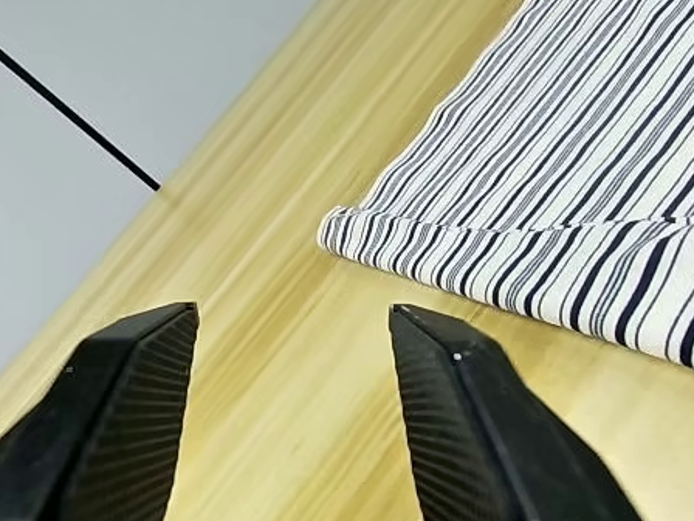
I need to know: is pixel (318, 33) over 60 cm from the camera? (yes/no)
yes
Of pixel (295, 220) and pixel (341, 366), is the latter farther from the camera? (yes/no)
no
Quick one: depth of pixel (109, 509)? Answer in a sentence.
The z-distance from the camera to pixel (109, 509) is 6 cm.
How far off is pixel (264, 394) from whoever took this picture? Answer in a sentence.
From the viewpoint of this photo, pixel (264, 394) is 29 cm away.
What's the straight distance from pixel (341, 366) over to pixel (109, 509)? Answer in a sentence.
The Euclidean distance from pixel (341, 366) to pixel (109, 509) measures 21 cm.
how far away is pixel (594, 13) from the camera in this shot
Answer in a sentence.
From where the picture was taken, pixel (594, 13) is about 32 cm away.
